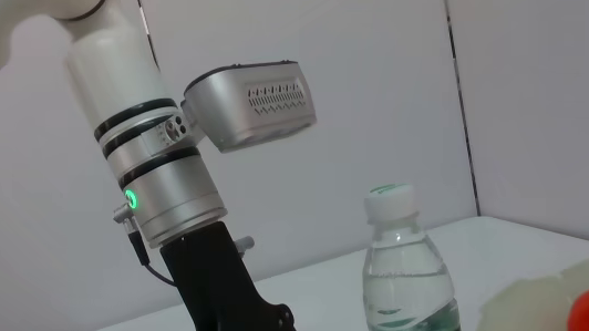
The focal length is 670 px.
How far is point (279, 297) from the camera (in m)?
0.834
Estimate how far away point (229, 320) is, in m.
0.419
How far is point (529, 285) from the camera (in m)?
0.539
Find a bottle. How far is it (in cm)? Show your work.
Position in the image: (409, 292)
Opposite edges: (369, 327), (457, 311)
Size in pixels = √((457 − 369)² + (327 − 311)²) = 89 px
Real size ≈ 5.7 cm
Distance from the camera = focal length × real size ÷ size in pixels = 670 × 5.7 ÷ 89 = 42.9 cm
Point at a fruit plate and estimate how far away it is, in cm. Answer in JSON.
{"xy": [522, 328], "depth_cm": 50.7}
